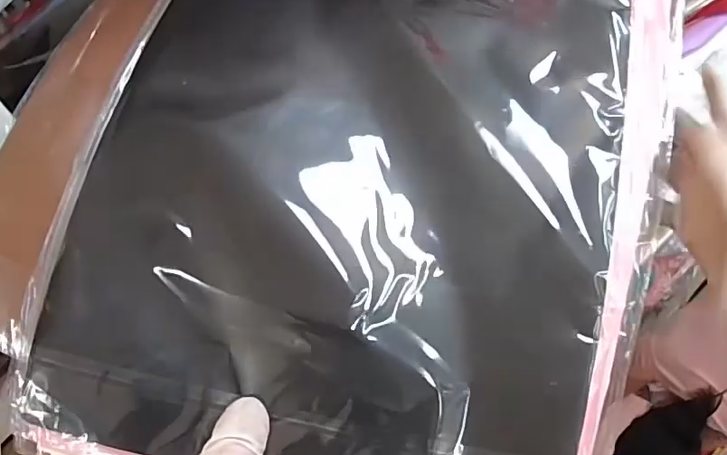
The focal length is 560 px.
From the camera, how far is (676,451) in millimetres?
1077

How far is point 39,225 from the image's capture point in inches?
10.08

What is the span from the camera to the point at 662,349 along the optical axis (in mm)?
1034

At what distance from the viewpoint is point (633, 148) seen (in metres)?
0.29

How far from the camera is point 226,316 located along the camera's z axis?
0.802 feet

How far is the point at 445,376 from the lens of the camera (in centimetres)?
24.7

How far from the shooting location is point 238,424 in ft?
0.73

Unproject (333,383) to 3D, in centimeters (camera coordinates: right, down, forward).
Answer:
(-1.4, 7.0, 24.4)

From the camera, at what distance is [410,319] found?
25.2 cm

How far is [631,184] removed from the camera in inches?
11.33

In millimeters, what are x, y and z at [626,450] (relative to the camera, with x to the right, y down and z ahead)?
(580, 485, 1054)

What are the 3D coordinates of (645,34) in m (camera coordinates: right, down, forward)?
(0.178, -0.132, 0.312)
